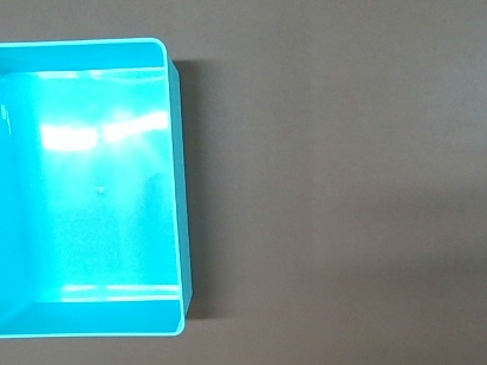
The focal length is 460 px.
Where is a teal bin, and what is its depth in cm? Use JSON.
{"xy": [179, 175], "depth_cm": 53.3}
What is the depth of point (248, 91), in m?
0.564
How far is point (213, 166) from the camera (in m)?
0.584
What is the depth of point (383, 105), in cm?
56.7
